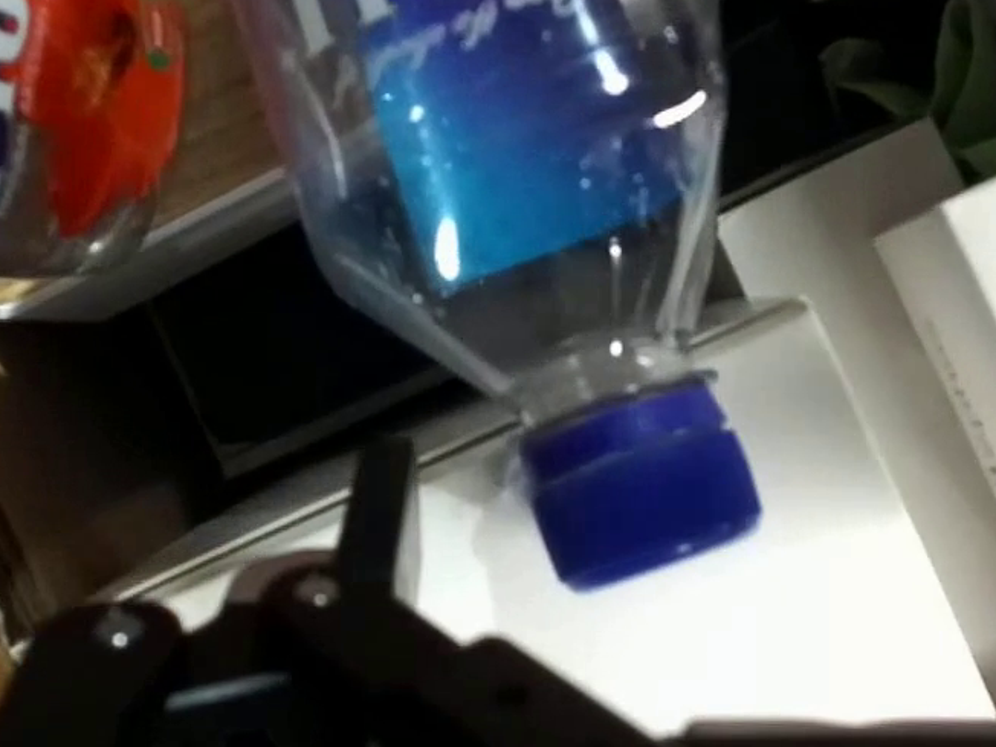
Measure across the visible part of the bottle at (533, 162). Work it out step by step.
Actual size ≈ 6.0 cm
Endpoints: (308, 235), (723, 102)
Size in the image = √((723 − 308)² + (235 − 102)²) = 436 px
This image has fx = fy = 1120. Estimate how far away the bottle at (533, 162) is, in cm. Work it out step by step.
Depth = focal length × actual size ÷ size in the image = 1120 × 6.0 ÷ 436 = 15.4 cm
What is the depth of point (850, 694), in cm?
17.9
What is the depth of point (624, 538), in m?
0.15
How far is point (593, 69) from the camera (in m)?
0.14
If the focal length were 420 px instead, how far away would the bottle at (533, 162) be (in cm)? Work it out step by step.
Depth = focal length × actual size ÷ size in the image = 420 × 6.0 ÷ 436 = 5.8 cm
